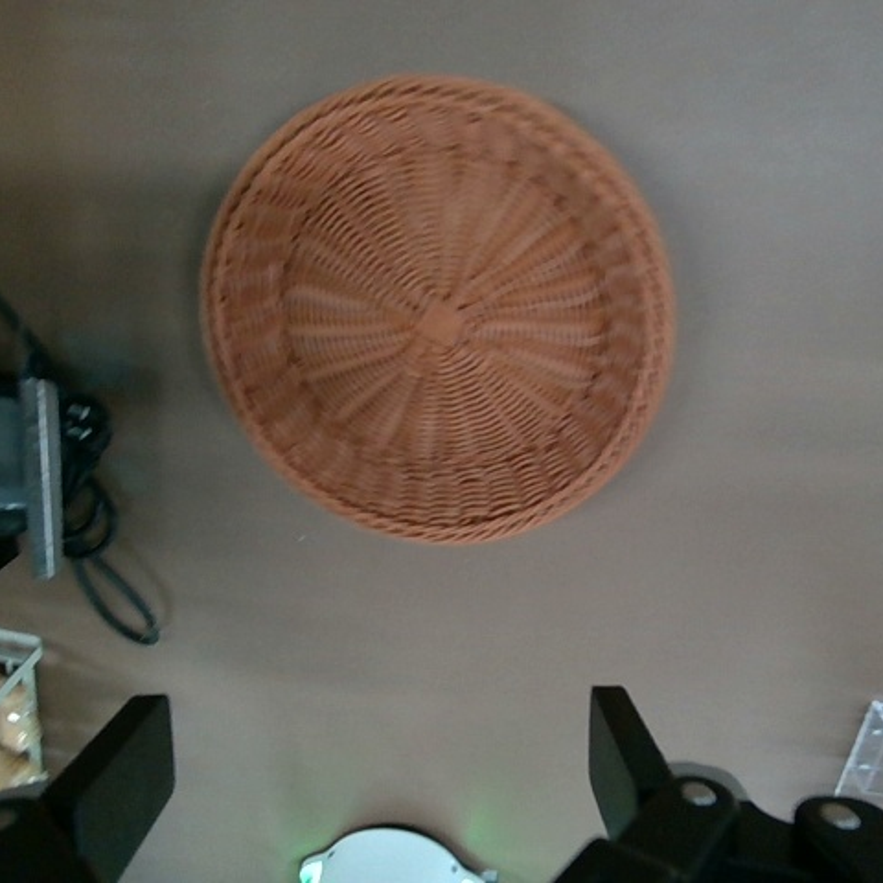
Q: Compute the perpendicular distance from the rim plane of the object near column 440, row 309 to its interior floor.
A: 4 centimeters
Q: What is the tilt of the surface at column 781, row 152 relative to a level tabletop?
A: 0 deg
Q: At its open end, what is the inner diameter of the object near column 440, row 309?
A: 28 centimeters
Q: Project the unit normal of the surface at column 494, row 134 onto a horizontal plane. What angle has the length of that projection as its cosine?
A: 31 deg
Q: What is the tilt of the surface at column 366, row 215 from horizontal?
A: 3 deg
